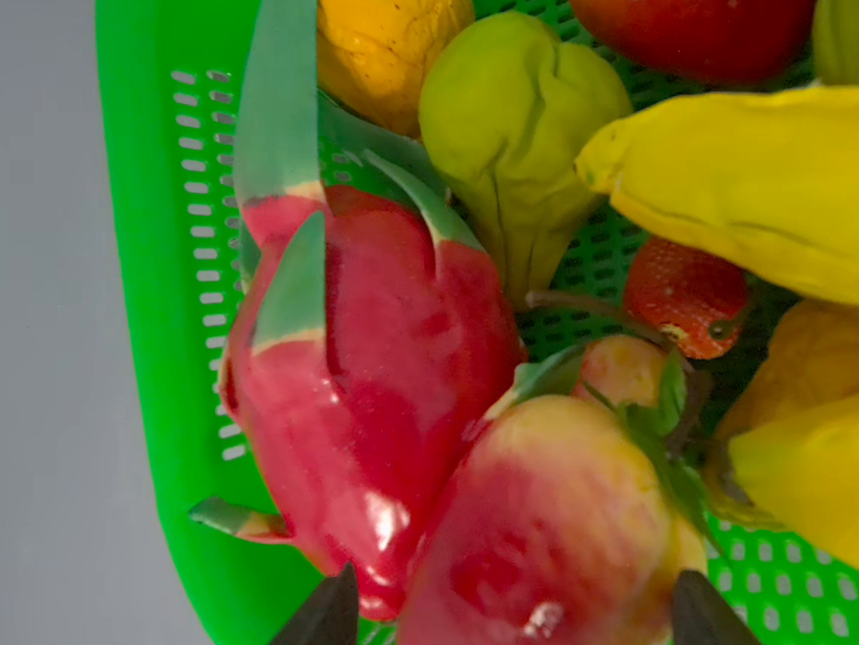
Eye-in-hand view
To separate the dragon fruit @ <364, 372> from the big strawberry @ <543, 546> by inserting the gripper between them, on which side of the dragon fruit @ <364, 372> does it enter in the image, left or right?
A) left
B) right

B)

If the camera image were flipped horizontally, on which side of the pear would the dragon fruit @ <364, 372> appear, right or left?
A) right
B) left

A)

